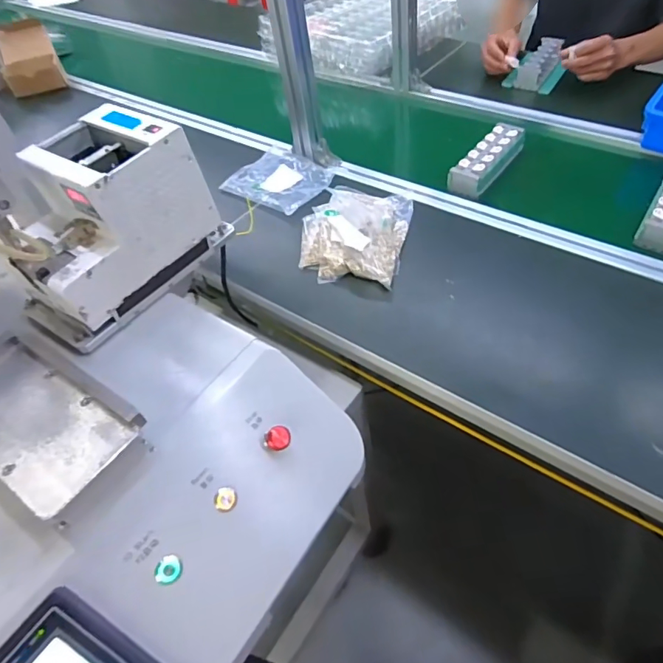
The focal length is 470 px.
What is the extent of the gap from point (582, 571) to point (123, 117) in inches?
47.45

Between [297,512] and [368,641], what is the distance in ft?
2.623

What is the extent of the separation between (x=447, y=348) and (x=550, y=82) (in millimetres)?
827

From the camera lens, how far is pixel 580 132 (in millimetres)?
897

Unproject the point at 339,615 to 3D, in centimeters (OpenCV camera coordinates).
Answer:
(2.6, 63.3, 111.3)

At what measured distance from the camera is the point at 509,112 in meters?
0.972

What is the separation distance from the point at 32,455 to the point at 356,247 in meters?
0.425

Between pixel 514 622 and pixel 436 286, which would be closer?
pixel 436 286

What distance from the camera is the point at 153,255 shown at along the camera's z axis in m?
0.563

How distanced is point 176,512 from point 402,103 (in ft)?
3.264

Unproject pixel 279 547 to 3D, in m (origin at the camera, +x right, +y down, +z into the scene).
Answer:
(-0.047, 0.205, 0.475)

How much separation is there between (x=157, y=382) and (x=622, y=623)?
3.465 ft

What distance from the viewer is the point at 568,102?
1060 millimetres

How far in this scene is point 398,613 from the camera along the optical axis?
1121mm

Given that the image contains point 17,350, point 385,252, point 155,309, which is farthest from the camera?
point 385,252

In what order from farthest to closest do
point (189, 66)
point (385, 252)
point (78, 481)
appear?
point (189, 66) → point (385, 252) → point (78, 481)

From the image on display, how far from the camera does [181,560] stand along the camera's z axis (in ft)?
1.479

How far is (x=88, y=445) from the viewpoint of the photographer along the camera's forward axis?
0.438 m

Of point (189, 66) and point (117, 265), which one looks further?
point (189, 66)

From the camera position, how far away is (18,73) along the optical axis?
4.048 feet

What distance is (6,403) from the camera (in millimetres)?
484

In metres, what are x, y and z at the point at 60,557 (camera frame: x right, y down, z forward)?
(-0.220, 0.183, 0.426)

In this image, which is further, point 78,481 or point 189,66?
point 189,66
